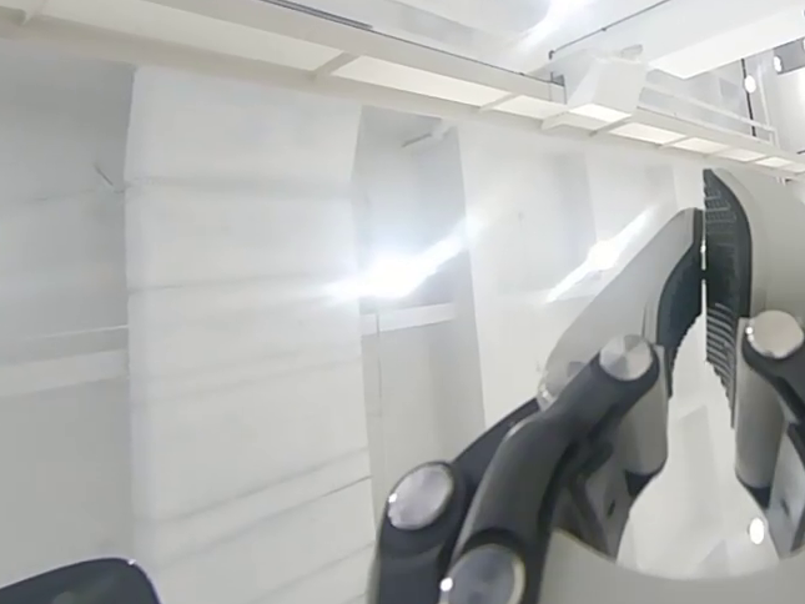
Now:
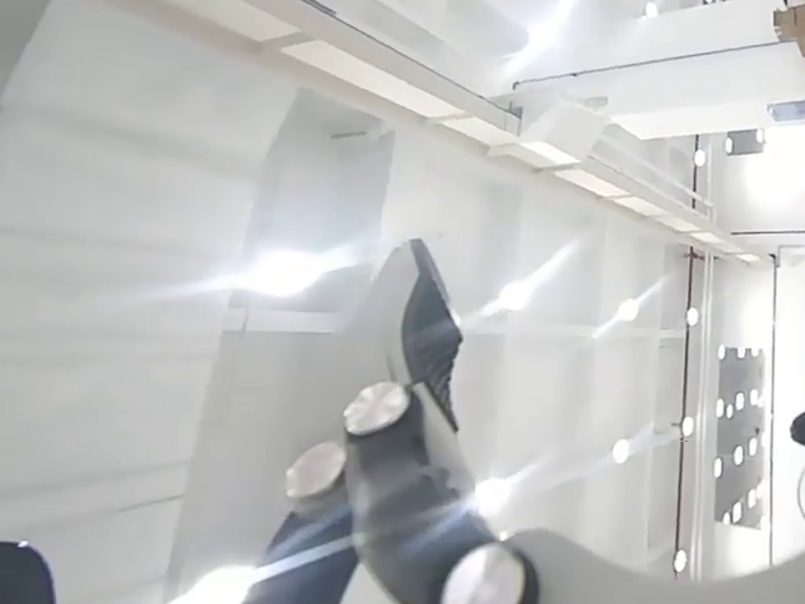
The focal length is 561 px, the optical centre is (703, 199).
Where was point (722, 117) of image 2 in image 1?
[761, 35]
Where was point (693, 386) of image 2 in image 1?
hidden
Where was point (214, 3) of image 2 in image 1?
[264, 44]
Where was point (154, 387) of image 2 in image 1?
[320, 391]
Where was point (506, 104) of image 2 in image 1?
[547, 75]
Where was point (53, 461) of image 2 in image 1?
[259, 464]
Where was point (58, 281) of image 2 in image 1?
[218, 319]
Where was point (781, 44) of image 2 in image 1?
out of view
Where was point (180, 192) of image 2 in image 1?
[291, 223]
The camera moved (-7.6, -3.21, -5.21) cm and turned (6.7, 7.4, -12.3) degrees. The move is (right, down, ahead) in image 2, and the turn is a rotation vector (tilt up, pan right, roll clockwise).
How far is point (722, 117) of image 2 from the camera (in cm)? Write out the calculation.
In image 1: (761, 35)
Lens distortion: small
With the camera's turn undone = (761, 35) rotated by (-6.7, -7.4, 12.3) degrees = (714, 113)
Disparity in x = 714 - 722 = -8 px, too small to triangulate
Depth ≈ 646.7 cm
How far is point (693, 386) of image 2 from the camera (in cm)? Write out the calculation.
In image 1: hidden, so can't triangulate
Depth ≈ 771.8 cm
